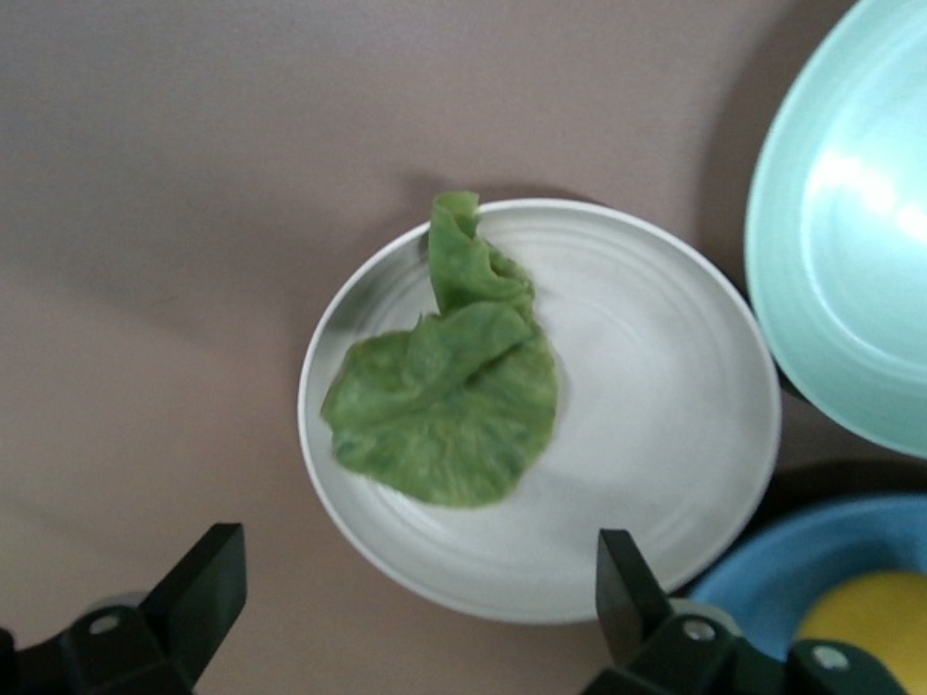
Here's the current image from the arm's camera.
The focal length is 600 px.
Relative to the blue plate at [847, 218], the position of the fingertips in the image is lower.
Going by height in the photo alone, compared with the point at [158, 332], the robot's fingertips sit lower.
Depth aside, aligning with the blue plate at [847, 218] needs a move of 15.6 centimetres to the right and 10.0 centimetres up.
